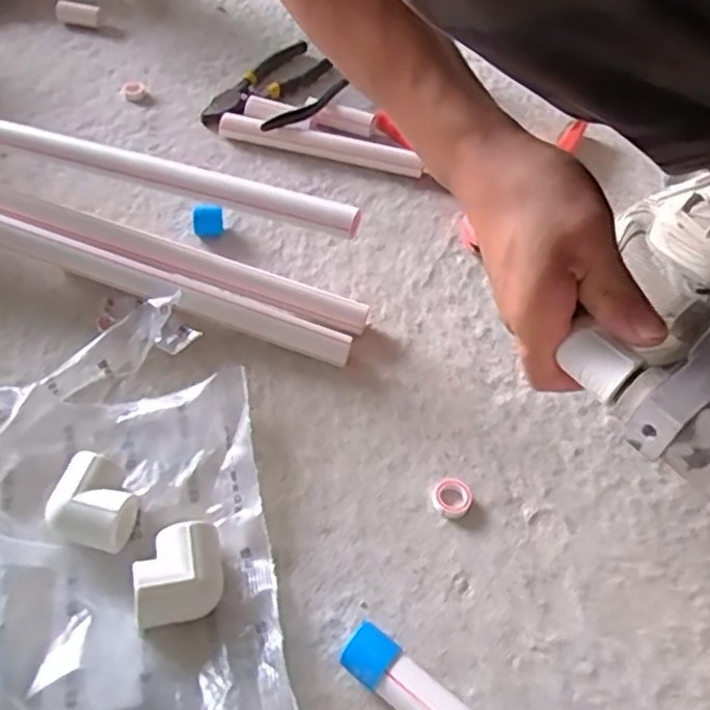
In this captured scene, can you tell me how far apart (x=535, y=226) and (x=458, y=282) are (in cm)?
18.3

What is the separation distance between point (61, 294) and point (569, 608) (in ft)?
1.197

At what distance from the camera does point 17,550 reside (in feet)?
1.110

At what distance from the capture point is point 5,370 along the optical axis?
43.3cm

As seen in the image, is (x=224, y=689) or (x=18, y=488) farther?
(x=18, y=488)

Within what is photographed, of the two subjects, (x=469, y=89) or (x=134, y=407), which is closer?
(x=469, y=89)

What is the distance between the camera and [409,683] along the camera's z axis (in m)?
0.319

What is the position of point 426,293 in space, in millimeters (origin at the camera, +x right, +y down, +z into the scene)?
(51, -45, 498)

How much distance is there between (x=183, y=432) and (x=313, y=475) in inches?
3.12

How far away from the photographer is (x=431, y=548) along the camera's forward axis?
0.383 m

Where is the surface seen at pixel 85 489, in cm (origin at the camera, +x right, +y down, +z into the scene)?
(-13.5, 6.7, 35.6)

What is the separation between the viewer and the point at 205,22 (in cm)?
70.8

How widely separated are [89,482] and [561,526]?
252 mm

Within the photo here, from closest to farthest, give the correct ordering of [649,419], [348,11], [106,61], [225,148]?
[649,419] → [348,11] → [225,148] → [106,61]

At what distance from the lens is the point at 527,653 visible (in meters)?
0.354

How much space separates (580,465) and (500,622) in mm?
108

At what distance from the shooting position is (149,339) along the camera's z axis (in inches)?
16.94

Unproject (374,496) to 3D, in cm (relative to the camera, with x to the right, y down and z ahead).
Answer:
(1.1, 7.8, 39.8)

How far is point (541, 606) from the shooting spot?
14.51 inches

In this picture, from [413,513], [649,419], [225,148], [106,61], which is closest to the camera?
[649,419]

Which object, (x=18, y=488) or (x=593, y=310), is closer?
(x=593, y=310)

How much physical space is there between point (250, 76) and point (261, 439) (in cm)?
38.5

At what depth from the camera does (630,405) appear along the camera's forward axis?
0.322 m
